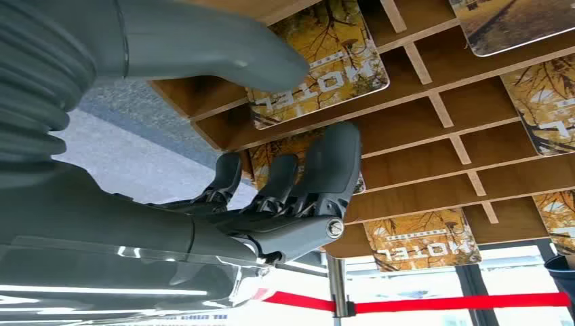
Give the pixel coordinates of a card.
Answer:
(299,144)

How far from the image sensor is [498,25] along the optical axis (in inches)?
1.83
